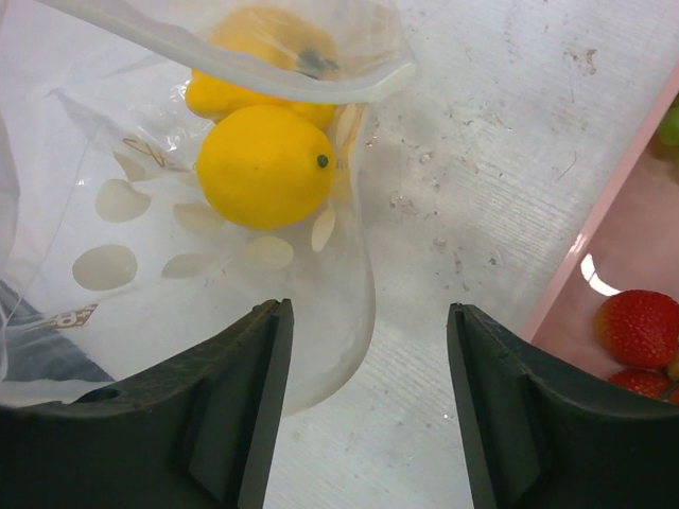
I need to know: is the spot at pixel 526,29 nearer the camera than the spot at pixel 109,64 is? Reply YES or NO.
YES.
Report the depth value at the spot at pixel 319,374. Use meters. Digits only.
0.301
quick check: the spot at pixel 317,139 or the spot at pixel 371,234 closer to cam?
spot at pixel 317,139
